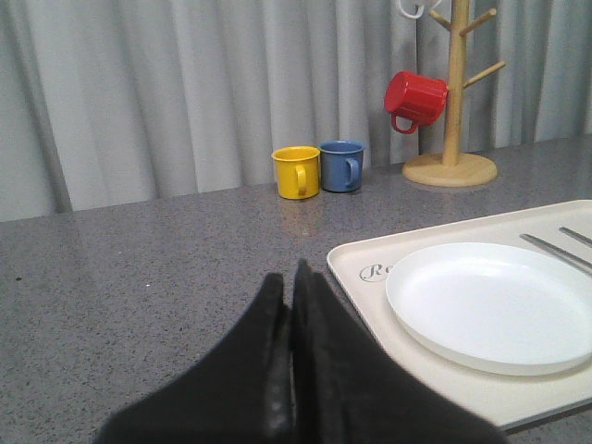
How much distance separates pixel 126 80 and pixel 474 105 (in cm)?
61.7

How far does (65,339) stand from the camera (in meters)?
0.431

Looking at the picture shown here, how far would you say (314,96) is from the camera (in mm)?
797

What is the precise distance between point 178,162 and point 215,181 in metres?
0.072

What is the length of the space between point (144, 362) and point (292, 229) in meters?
0.277

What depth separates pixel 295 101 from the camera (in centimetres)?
77.7

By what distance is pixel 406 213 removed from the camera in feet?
2.105

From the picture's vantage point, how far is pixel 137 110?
0.722 metres

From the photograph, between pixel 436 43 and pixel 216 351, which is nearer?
pixel 216 351

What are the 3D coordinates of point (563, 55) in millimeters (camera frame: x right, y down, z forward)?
(498, -273, 853)

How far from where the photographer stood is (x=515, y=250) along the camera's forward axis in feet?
1.553

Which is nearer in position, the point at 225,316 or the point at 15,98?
the point at 225,316

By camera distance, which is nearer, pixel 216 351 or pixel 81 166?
pixel 216 351

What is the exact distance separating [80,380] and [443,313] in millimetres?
318

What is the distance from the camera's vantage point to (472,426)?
5.8 cm

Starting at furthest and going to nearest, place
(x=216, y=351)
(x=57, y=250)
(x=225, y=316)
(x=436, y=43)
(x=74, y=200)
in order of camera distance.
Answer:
(x=436, y=43) → (x=74, y=200) → (x=57, y=250) → (x=225, y=316) → (x=216, y=351)

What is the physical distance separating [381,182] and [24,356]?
554 millimetres

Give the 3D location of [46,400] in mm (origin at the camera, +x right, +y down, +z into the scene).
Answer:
(-197, 157, 359)

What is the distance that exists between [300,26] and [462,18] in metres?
0.249

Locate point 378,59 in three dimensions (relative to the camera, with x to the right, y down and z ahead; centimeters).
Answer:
(14.4, -24.9, 79.9)

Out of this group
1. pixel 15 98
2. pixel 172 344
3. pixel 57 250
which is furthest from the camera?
pixel 15 98

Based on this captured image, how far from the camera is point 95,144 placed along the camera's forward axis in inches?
28.32

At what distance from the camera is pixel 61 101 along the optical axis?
68.3 cm
